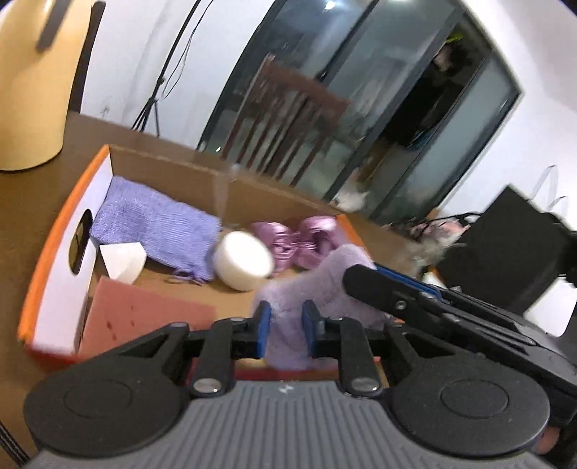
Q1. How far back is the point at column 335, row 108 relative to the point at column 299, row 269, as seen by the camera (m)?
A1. about 0.65 meters

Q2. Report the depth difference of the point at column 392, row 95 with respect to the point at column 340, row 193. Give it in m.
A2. about -0.68 meters

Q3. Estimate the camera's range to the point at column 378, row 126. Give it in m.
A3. about 1.90 meters

